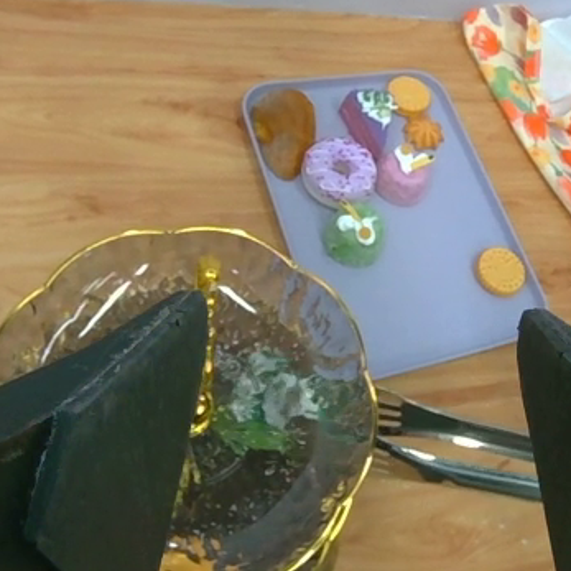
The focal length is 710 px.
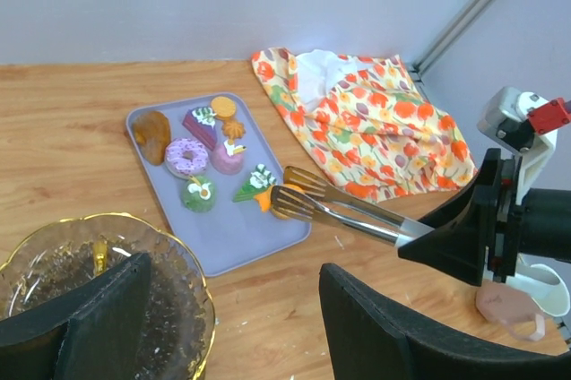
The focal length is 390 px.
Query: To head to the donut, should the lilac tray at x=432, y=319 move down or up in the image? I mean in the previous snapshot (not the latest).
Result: Up.
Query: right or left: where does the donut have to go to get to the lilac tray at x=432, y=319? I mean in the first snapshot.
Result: Right.
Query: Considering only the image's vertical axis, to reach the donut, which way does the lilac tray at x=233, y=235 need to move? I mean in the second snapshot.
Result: Up.
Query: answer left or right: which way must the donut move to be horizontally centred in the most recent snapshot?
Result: Right.
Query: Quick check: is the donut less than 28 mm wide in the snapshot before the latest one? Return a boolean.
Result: False
